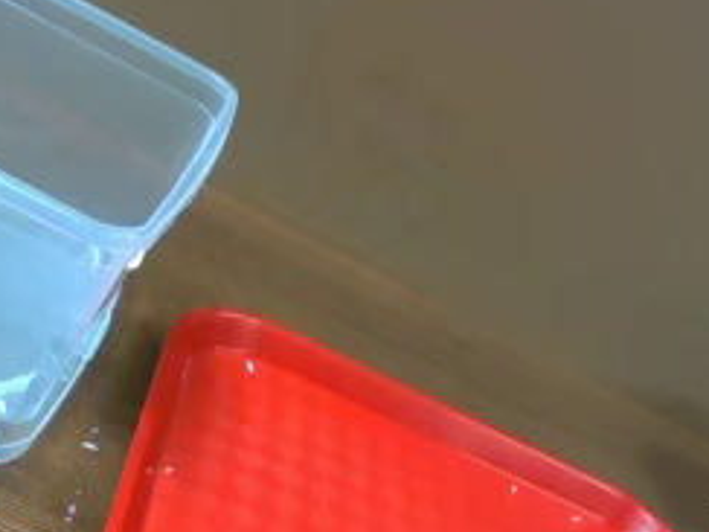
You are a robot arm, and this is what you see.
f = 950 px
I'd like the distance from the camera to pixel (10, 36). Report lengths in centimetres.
42.9 centimetres.
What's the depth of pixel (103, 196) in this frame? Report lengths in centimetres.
46.5 centimetres.
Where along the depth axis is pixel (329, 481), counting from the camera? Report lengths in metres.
0.412 metres.
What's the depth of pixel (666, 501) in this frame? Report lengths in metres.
0.573 metres.
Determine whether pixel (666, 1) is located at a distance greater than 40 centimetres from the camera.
Yes.
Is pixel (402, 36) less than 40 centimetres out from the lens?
No.
